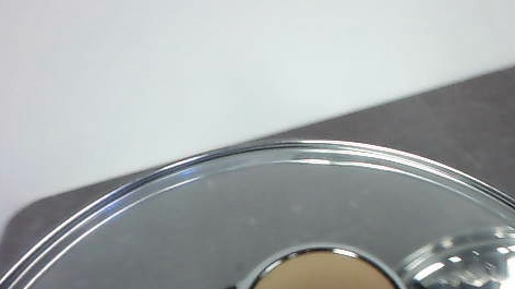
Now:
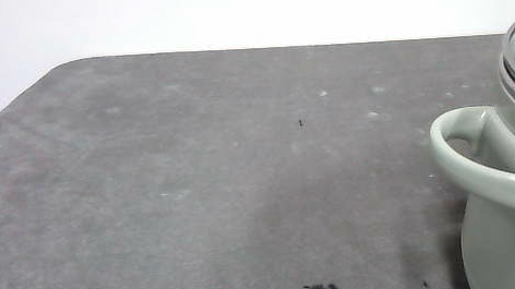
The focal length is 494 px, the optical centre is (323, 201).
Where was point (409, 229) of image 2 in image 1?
out of view
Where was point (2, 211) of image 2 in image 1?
out of view
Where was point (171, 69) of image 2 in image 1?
hidden
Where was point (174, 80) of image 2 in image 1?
hidden
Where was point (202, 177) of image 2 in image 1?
out of view
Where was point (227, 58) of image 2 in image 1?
hidden
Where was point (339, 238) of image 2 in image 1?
out of view
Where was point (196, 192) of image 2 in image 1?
out of view
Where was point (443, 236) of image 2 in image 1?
out of view
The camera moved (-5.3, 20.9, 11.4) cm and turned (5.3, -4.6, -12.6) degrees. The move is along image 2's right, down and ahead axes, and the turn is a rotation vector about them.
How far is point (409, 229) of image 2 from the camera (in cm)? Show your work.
Same point in image 1: out of view, so can't triangulate
Depth ~ 34.8 cm
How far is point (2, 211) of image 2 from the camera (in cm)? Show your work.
Same point in image 1: out of view, so can't triangulate
Depth ~ 39.3 cm
